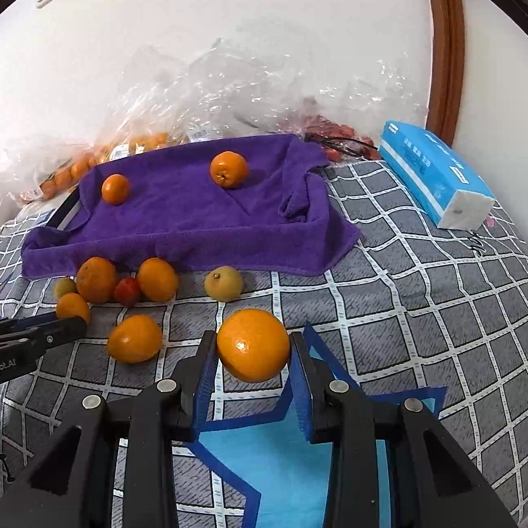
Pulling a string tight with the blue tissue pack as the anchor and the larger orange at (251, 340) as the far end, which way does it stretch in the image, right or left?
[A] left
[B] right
[A] left
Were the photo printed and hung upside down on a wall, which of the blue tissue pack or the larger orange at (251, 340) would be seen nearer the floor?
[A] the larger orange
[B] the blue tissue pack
[B] the blue tissue pack
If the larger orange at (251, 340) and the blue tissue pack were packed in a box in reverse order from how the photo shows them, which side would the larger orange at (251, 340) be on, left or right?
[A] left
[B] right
[B] right
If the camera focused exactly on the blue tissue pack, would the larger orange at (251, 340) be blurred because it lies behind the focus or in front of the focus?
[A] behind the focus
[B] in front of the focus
[B] in front of the focus
